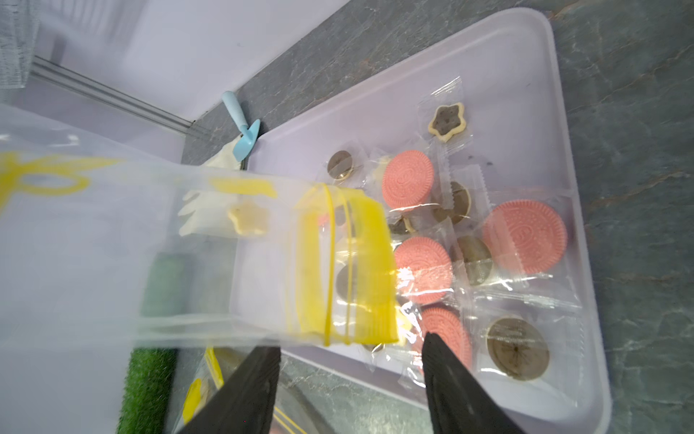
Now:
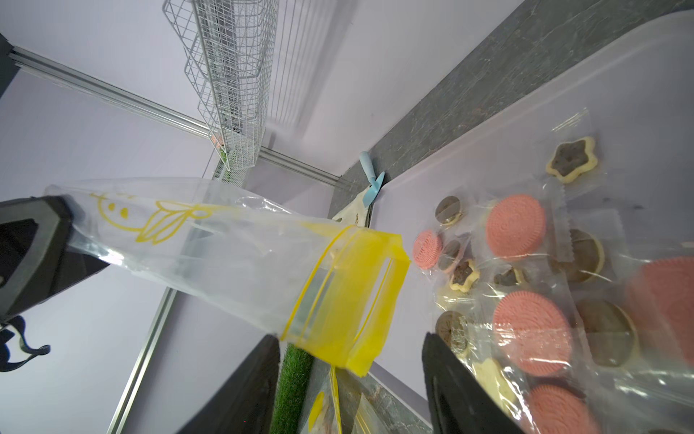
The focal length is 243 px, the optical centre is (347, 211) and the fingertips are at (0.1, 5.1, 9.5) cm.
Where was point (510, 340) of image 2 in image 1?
[408, 281]
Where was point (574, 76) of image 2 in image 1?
[448, 47]
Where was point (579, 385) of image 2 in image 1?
[455, 303]
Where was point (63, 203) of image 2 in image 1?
out of view
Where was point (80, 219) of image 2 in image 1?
out of view
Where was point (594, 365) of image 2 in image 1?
[468, 286]
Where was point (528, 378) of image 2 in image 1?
[421, 308]
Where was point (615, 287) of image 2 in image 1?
[478, 226]
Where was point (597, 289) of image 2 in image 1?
[466, 229]
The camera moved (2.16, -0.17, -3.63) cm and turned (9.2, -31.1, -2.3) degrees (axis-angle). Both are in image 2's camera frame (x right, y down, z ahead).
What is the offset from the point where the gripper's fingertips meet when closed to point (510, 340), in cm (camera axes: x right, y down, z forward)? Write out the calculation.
Match in image 1: (408, 281)
Lens distortion: small
With the camera's turn undone = (408, 281) rotated by (-9.2, 31.1, 2.3) degrees = (601, 372)
Parallax in x = 601 - 510 = 91 px
Pixels from centre = 601 - 347 = 254 px
Depth = (focal length * move right - pixels from centre * move ahead) / parallax = (243 * 2.16 - 254 * (-3.63)) / 91 = (524.88 - (-922.02)) / 91 = 1446.9 / 91 = 15.9 cm
Right of the camera ~ 10.6 cm
Down from the camera ~ 7.9 cm
Offset = (right, down, depth) - fingertips = (10.6, 7.9, 15.9) - (0.1, 5.1, 9.5) = (10.5, 2.8, 6.4) cm
Between the fingers? no
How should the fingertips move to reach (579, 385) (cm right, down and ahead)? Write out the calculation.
Match in image 1: (455, 303)
Lens distortion: small
With the camera's turn undone = (455, 303) rotated by (-9.2, 31.1, 2.3) degrees = (720, 443)
Parallax in x = 720 - 579 = 141 px
Pixels from centre = 720 - 347 = 373 px
Depth = (focal length * move right - pixels from centre * move ahead) / parallax = (243 * 2.16 - 373 * (-3.63)) / 141 = (524.88 - (-1353.99)) / 141 = 1878.87 / 141 = 13.3 cm
Right of the camera ~ 12.7 cm
Down from the camera ~ 8.9 cm
Offset = (right, down, depth) - fingertips = (12.7, 8.9, 13.3) - (0.1, 5.1, 9.5) = (12.6, 3.8, 3.8) cm
Between the fingers? no
